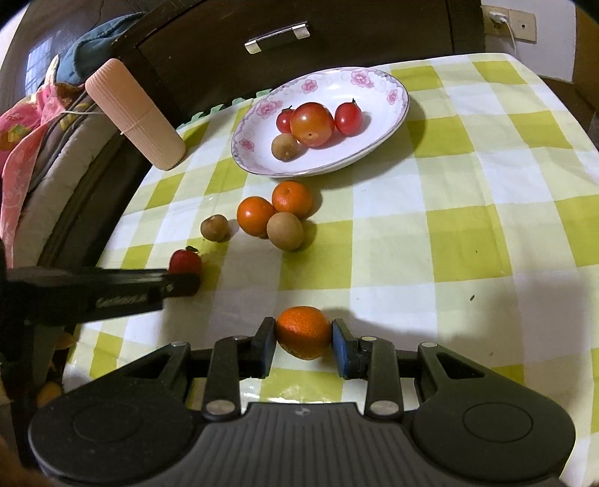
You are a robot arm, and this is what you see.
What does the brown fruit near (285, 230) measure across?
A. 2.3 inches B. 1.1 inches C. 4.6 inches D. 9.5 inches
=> B
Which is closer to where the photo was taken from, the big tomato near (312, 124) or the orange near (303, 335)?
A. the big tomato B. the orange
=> B
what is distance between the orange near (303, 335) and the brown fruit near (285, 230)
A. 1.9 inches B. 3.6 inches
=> B
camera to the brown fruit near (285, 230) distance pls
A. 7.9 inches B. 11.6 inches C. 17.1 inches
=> A
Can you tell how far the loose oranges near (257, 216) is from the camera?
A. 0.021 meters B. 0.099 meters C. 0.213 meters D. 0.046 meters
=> C
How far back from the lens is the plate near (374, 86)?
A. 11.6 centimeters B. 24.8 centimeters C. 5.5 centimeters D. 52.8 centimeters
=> B
